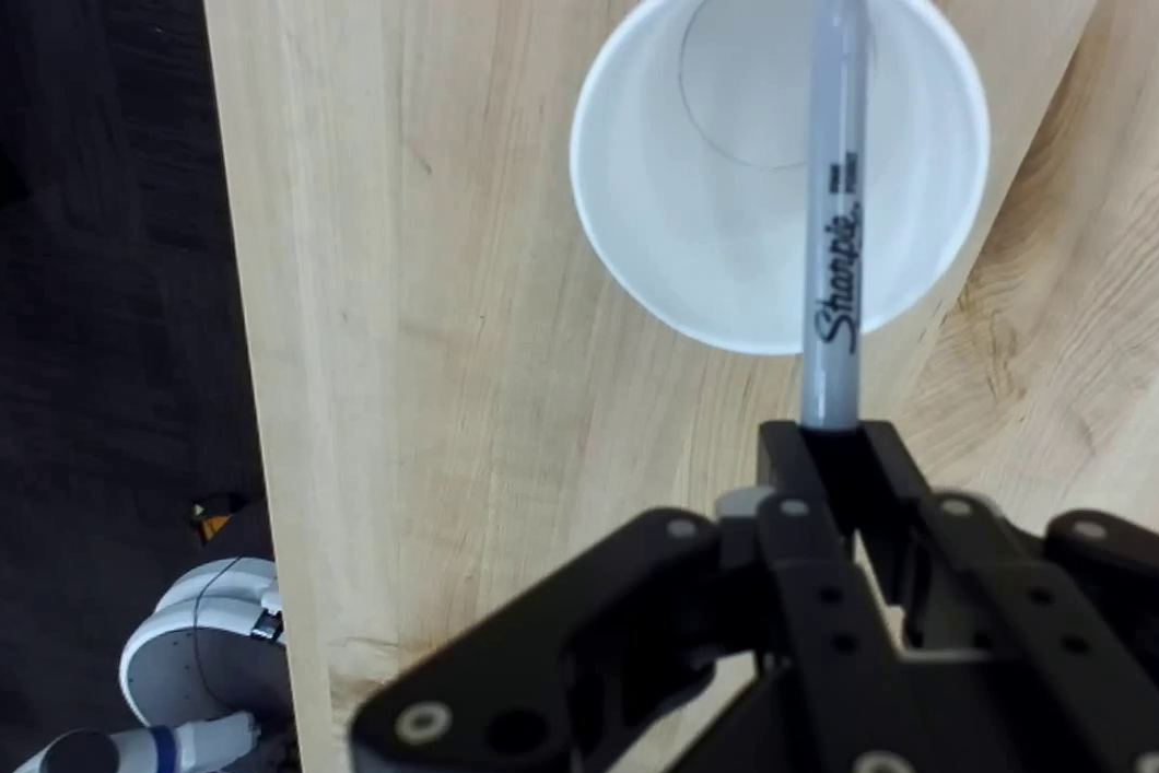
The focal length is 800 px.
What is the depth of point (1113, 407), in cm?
32.3
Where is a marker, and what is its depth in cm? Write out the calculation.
Location: (838, 241)
Opposite edges: (807, 214), (863, 216)
Size in the image = √((863 − 807)² + (216 − 214)²) = 56 px
Real size ≈ 1.1 cm
Distance from the camera = focal length × real size ÷ size in the image = 800 × 1.1 ÷ 56 = 15.7 cm
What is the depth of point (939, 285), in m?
0.30
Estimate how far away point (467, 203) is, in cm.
30.2
